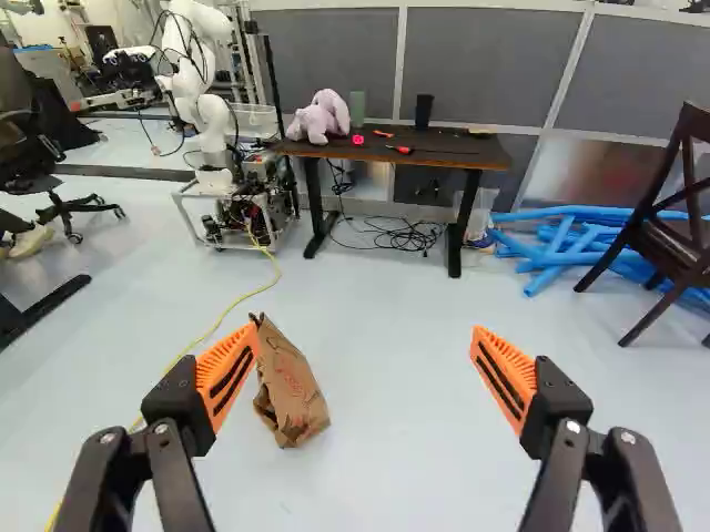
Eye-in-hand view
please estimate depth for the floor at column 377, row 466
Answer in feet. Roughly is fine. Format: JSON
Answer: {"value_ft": 3}
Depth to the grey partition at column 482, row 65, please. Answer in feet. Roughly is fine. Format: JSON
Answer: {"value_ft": 5}
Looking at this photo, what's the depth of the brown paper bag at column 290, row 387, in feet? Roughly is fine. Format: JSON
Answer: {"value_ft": 3}
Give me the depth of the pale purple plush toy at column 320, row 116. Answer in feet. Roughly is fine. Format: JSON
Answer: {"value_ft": 4}
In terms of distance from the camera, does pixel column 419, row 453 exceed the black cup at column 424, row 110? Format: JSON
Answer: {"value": false}
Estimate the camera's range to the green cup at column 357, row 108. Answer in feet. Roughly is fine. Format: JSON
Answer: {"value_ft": 5}
